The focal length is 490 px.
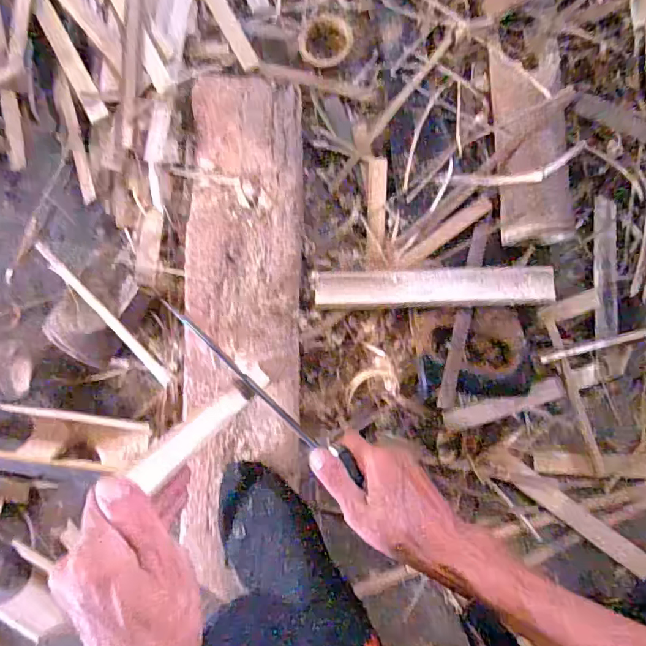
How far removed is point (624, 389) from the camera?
1.697 ft

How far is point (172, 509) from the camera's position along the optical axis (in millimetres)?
333

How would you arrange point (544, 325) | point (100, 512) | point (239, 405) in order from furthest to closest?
point (544, 325), point (239, 405), point (100, 512)

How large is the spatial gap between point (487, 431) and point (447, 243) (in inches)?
8.07

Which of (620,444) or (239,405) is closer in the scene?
(239,405)

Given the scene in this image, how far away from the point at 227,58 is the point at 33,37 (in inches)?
9.00

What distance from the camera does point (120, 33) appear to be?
1.752ft

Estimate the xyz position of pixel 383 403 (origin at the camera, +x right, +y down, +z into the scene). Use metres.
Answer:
(0.064, 0.087, 0.529)

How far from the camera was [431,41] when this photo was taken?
53.4 centimetres

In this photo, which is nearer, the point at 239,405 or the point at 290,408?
the point at 239,405

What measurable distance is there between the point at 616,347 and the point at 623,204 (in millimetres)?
152

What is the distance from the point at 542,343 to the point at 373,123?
0.974 ft

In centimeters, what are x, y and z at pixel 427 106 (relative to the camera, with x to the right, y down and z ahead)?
(11.3, -23.3, 52.8)

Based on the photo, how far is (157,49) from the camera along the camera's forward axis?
52.9cm

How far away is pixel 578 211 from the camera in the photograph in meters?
0.522

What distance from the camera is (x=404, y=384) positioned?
531mm

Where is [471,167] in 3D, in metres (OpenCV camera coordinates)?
(0.157, -0.165, 0.519)

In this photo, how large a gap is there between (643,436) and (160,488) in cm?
48.9

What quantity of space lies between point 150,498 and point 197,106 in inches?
16.31

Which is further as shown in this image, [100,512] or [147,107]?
[147,107]

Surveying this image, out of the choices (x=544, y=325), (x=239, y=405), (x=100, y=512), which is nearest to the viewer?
(x=100, y=512)

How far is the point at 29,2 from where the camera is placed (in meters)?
0.553

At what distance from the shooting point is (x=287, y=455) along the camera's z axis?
19.73 inches
